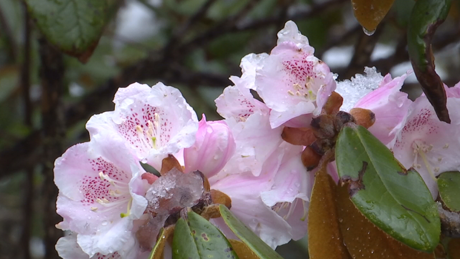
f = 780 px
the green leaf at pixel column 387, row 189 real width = 3.0cm
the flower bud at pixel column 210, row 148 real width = 1.8cm
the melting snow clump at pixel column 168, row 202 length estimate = 4.0cm
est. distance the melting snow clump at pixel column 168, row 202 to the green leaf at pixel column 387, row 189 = 9.9cm
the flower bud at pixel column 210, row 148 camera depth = 37.7cm
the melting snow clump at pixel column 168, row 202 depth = 35.9cm
